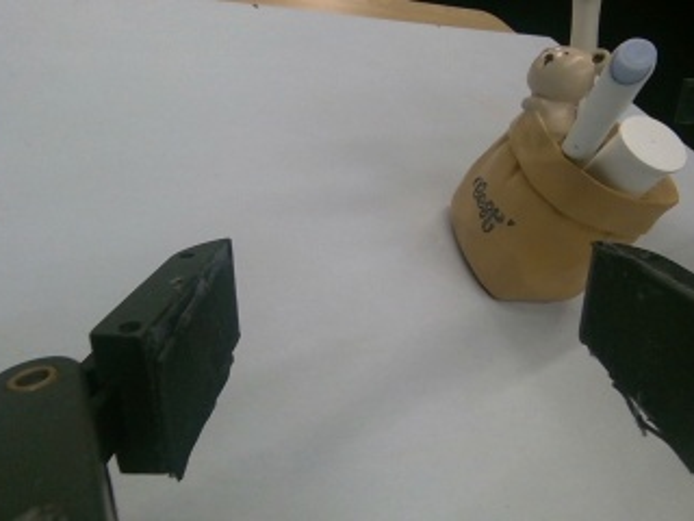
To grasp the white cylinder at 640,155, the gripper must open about 2 centimeters.
